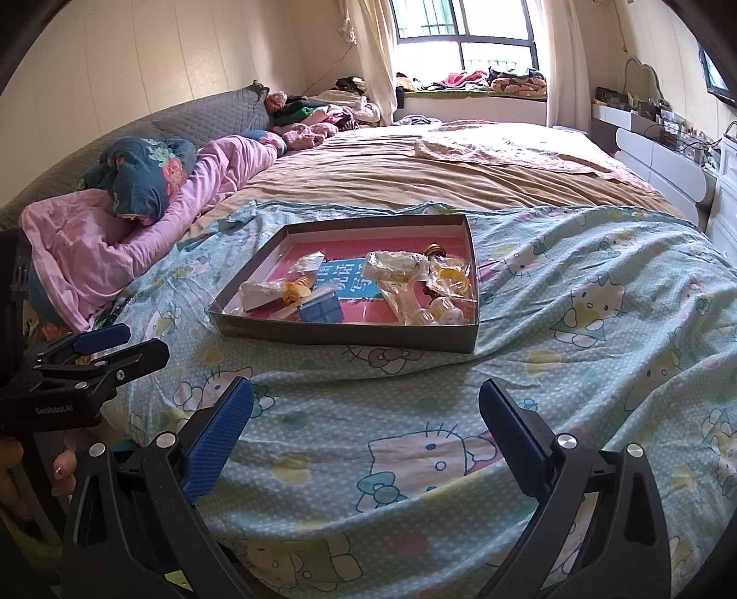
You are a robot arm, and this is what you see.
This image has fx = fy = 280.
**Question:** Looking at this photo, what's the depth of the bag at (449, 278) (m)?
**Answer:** Roughly 0.276 metres.

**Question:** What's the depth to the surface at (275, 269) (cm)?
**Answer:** Roughly 42.8 centimetres.

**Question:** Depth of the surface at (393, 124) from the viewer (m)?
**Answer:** Roughly 2.159 metres.

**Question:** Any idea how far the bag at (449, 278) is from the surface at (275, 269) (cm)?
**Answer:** Roughly 27.5 centimetres.

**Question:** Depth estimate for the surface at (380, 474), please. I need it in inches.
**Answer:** Roughly 6.9 inches.

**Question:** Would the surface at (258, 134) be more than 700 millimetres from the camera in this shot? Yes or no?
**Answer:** Yes.

